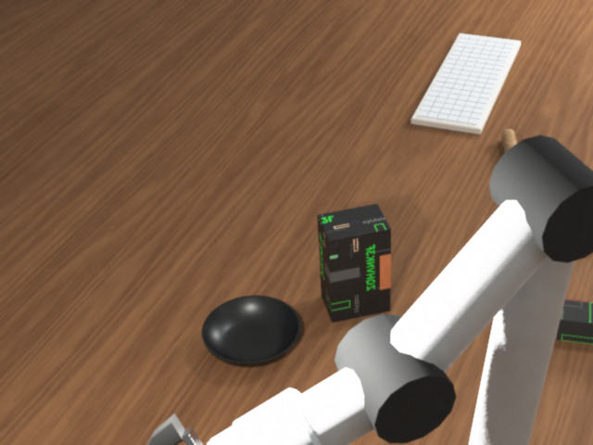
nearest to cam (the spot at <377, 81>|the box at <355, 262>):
the box at <355, 262>
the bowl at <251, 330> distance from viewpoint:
1.43 m
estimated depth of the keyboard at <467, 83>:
1.93 m
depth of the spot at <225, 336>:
1.42 m
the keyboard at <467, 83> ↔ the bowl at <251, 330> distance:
0.76 m
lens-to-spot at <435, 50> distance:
2.08 m
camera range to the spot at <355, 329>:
0.76 m
